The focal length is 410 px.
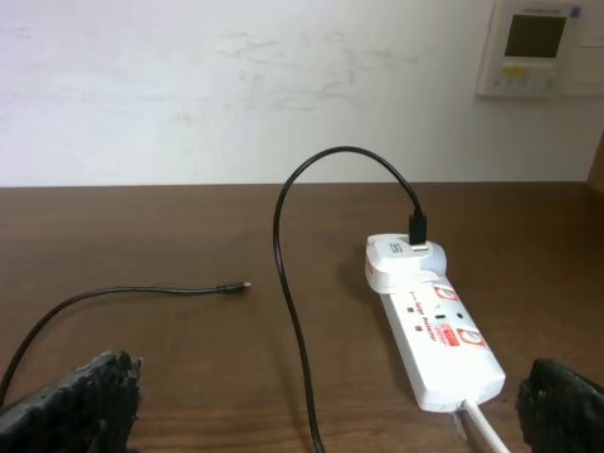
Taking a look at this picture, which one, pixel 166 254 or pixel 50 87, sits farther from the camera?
pixel 50 87

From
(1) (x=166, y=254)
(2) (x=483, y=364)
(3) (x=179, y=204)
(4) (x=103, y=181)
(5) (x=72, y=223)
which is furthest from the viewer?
(4) (x=103, y=181)

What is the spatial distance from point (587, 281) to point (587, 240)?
0.340 feet

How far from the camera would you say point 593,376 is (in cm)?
30.5

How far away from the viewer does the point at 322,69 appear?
55.5 cm

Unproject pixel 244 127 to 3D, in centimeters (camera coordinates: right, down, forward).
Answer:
(-7.9, -14.0, 58.5)

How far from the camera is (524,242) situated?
48.8cm

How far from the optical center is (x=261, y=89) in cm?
56.3

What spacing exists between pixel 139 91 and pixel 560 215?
60.5 cm

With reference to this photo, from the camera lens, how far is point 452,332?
1.022ft

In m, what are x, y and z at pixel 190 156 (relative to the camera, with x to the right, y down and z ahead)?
(-0.158, -0.100, 0.599)

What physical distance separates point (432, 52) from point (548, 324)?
0.39 metres

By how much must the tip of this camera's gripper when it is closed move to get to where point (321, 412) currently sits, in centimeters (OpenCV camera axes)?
(0.7, 9.4, 18.8)

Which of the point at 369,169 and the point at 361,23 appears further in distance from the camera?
the point at 369,169

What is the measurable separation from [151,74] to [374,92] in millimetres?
299

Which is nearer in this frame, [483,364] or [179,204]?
[483,364]

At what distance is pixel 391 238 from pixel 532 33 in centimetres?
40.7

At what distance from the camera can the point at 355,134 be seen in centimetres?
60.0

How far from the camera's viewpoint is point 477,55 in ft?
1.84

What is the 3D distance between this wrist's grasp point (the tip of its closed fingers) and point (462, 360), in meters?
0.23

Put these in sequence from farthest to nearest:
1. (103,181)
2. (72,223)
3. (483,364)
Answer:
(103,181) > (72,223) > (483,364)

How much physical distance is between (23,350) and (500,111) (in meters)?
0.64

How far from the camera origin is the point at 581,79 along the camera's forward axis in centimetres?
58.0

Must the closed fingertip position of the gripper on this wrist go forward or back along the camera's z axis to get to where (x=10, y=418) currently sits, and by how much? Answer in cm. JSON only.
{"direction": "back", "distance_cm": 2.9}

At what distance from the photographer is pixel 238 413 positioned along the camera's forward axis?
283 mm

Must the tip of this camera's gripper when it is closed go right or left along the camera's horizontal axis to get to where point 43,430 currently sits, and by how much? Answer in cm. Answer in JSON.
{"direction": "left", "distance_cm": 4.9}

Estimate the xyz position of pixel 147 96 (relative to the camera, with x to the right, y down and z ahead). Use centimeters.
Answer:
(-20.3, -17.3, 55.7)
